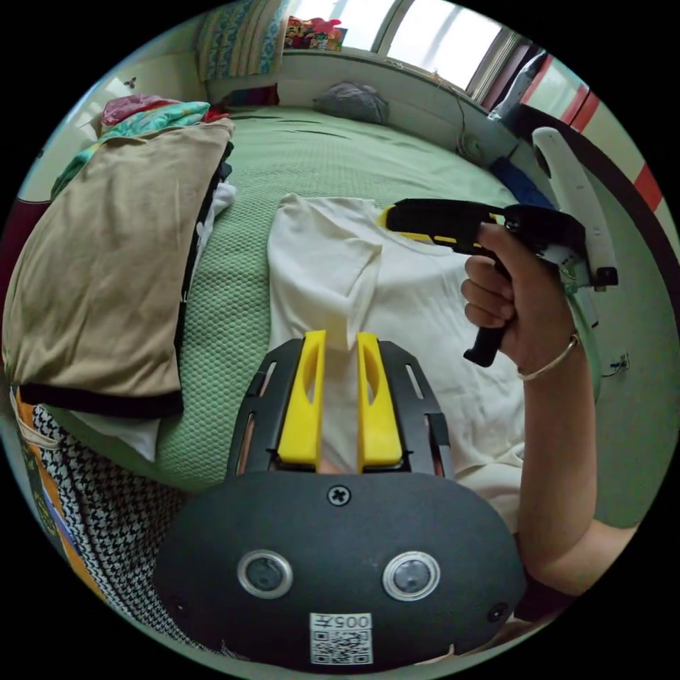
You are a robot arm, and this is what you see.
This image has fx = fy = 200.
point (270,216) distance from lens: 246 millimeters
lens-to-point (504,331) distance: 144 millimeters
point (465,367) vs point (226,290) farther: point (465,367)
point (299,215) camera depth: 234 millimeters
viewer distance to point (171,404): 152 millimeters
